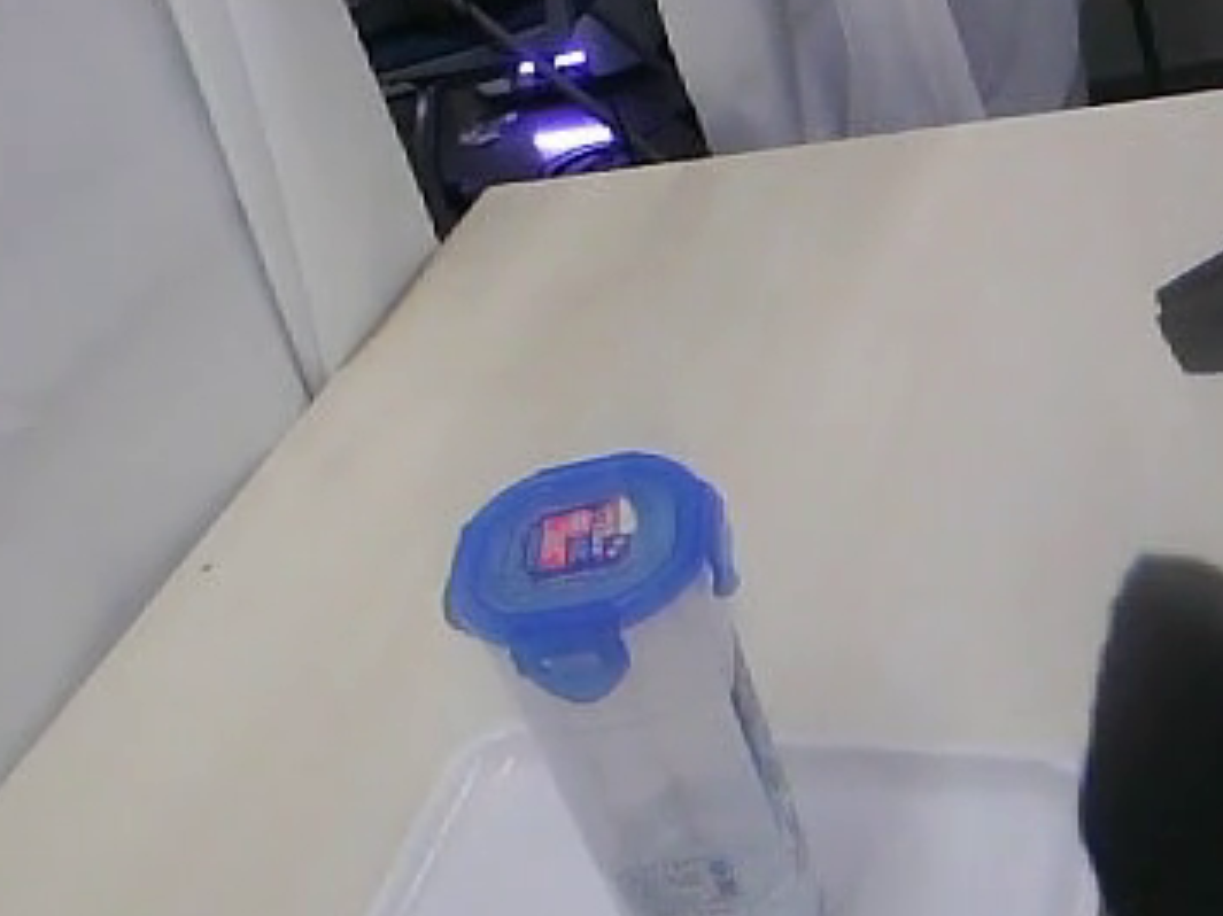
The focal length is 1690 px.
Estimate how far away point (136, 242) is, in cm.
95.1
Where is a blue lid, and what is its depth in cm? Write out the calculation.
Position in the image: (594, 545)
Edge pixels: (495, 642), (699, 477)
Size in pixels = √((699 − 495)² + (642 − 477)²) = 262 px
Real size ≈ 7.8 cm
Depth = focal length × real size / size in pixels = 1690 × 7.8 / 262 = 50.3 cm
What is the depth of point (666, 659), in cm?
48.9
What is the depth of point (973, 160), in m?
1.029
